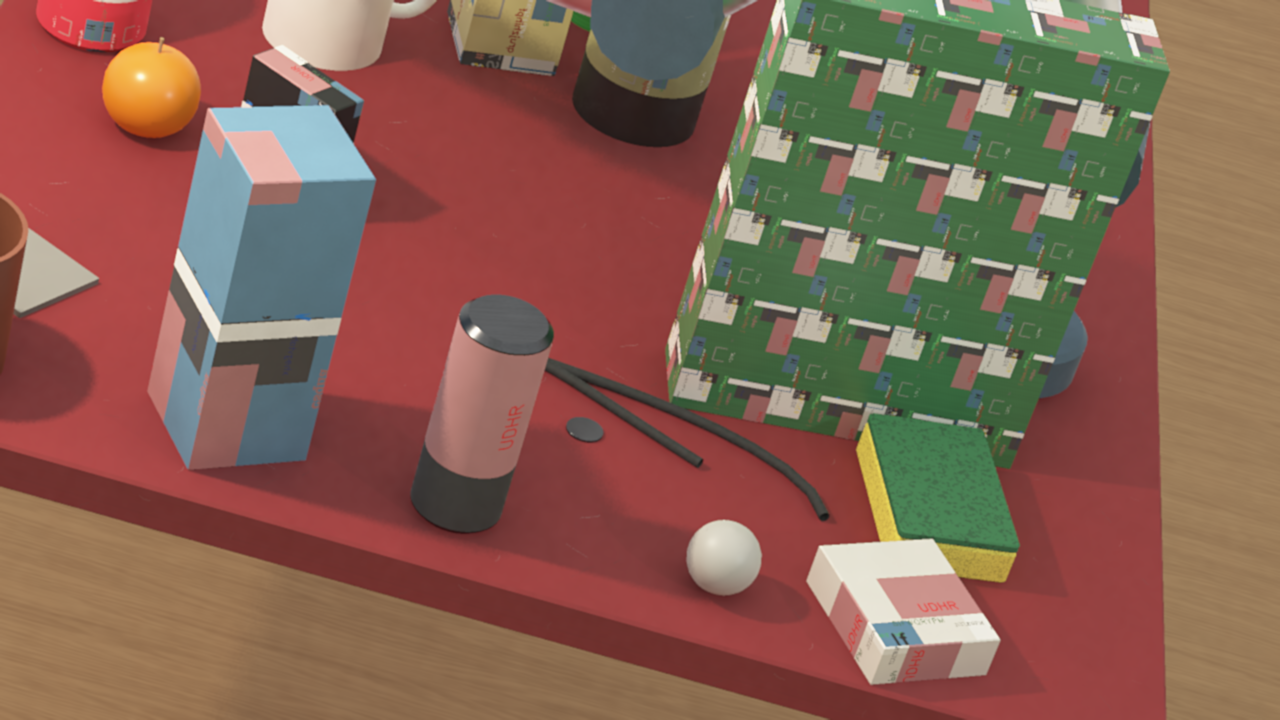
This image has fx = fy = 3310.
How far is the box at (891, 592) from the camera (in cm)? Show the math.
True span ≈ 9.4 cm
Opposite edges: (861, 543), (945, 677)
Apparent span = √((945 − 861)² + (677 − 543)²) = 158 px
Depth = focal length × true span / apparent span = 3310 × 9.4 / 158 = 196.9 cm
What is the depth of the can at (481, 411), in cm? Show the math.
True span ≈ 13.9 cm
Opposite edges: (448, 530), (514, 297)
Apparent span = √((514 − 448)² + (530 − 297)²) = 242 px
Depth = focal length × true span / apparent span = 3310 × 13.9 / 242 = 190.1 cm
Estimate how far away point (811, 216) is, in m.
1.935
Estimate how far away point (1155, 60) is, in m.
1.893
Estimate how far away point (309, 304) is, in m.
1.803
